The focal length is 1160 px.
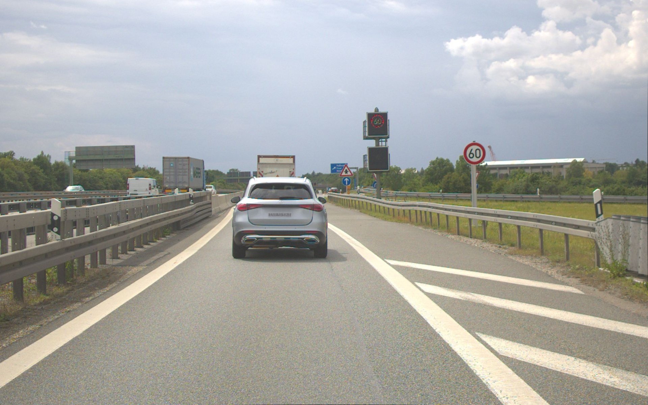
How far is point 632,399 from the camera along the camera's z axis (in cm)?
827

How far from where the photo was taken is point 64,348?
426 inches

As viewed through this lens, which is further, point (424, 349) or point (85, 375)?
point (424, 349)

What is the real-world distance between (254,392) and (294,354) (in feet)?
6.13

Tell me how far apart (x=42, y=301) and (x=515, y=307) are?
620 centimetres

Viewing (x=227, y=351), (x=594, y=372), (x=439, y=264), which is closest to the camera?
(x=594, y=372)

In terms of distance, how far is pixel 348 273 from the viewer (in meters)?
19.7

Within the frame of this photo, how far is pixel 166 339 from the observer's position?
11.4 m

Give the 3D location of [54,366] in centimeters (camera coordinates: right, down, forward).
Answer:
(-227, 141, 982)

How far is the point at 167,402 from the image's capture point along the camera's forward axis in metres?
8.10

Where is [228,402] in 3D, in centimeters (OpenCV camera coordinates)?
(-65, 142, 809)

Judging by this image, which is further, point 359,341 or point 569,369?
point 359,341

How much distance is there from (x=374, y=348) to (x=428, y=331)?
134 cm

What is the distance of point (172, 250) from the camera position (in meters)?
27.0

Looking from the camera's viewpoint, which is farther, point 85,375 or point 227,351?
point 227,351

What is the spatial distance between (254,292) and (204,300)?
1.35 metres

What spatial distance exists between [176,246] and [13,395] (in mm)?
20061

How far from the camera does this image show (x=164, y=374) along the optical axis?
9.35 m

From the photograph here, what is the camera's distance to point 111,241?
1889cm

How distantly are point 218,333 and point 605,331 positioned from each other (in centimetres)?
402

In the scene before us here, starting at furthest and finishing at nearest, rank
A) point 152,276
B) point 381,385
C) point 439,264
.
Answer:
point 439,264
point 152,276
point 381,385

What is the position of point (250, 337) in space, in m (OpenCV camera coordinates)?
(-0.70, 1.37, 11.47)

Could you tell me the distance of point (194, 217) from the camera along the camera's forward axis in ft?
116
